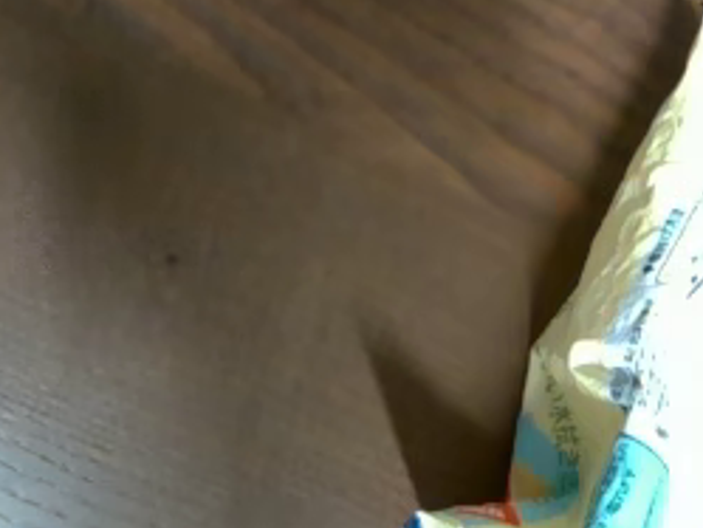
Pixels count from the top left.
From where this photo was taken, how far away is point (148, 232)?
Roughly 26.0 centimetres
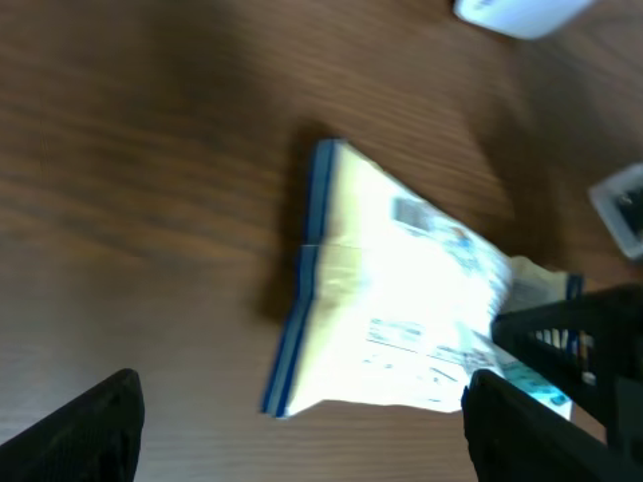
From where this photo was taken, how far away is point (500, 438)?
Roughly 7.7 centimetres
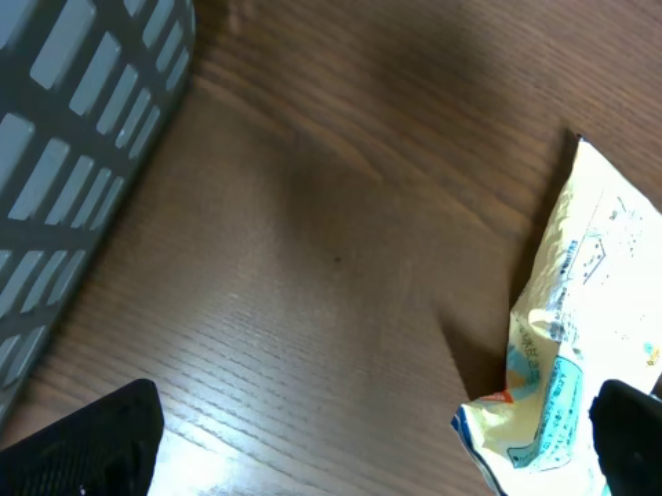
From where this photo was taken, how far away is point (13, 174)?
Roughly 12.7 centimetres
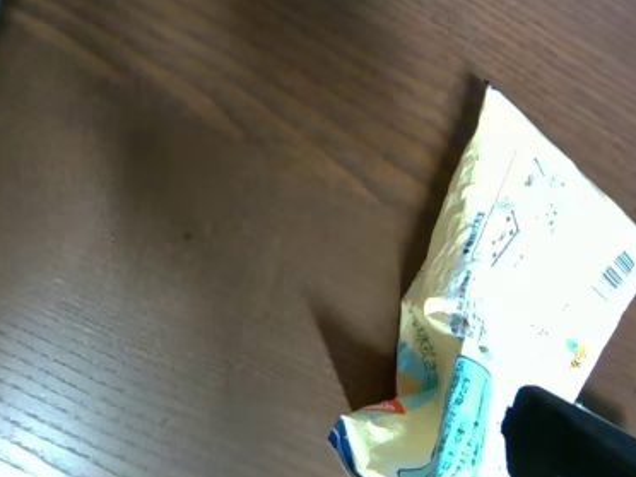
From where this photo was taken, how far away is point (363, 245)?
Roughly 28.8 centimetres
